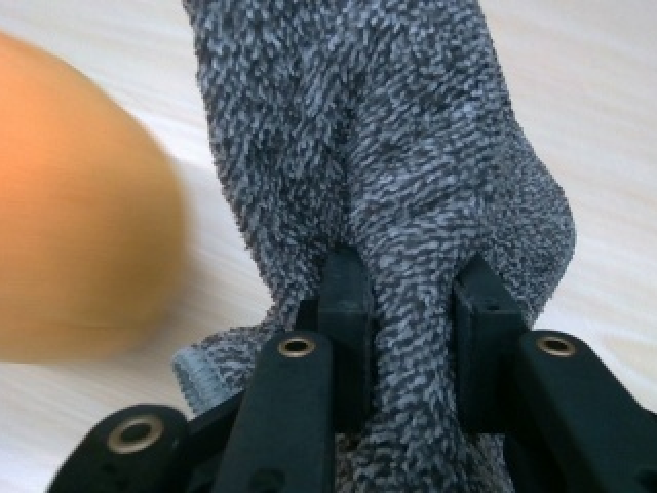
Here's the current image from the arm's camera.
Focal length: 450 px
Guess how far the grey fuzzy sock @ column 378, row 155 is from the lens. 89 mm
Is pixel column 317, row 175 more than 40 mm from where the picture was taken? yes
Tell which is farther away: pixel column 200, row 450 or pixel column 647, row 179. pixel column 647, row 179
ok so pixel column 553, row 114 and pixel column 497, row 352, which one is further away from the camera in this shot pixel column 553, row 114
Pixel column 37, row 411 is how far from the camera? 188 mm
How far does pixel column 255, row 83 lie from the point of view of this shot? 83 mm
